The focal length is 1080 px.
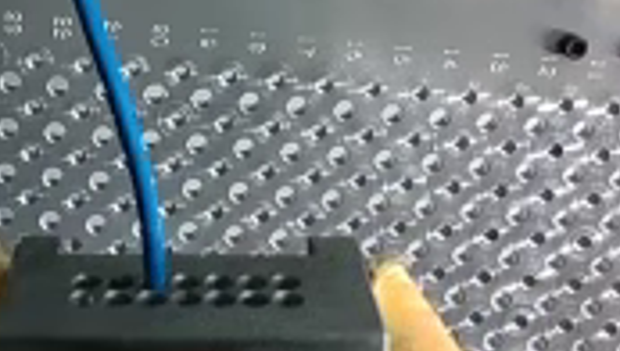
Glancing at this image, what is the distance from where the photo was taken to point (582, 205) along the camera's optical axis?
1.582ft

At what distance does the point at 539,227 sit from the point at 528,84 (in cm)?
6.5

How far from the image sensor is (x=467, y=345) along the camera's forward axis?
19.62 inches

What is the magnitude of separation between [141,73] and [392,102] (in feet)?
0.344

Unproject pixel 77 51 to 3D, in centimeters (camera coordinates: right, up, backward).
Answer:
(-9.4, 5.0, -43.1)

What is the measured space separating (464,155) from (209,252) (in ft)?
0.379

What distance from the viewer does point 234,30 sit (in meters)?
0.437

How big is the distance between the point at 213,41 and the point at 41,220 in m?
0.107

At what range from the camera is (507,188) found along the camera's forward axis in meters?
0.475

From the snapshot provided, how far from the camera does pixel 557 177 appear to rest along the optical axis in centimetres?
47.6

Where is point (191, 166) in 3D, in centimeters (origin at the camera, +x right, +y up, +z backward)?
(-5.0, 0.4, -45.4)

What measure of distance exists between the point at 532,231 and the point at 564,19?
0.092 metres

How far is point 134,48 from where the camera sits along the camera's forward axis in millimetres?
434

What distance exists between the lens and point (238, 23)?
17.17 inches

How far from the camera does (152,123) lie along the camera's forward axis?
0.445 metres

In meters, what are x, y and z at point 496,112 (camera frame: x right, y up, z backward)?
(0.077, 0.026, -0.463)

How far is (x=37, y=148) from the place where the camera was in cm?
44.3
